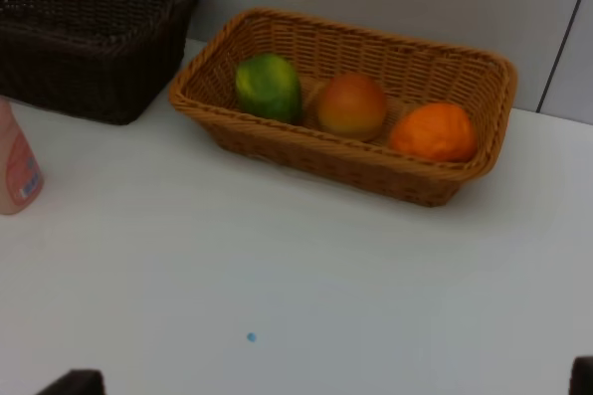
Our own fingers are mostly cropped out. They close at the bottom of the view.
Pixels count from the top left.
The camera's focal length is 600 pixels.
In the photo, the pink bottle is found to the left of the gripper.
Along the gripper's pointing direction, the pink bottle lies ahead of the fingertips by 378 mm.
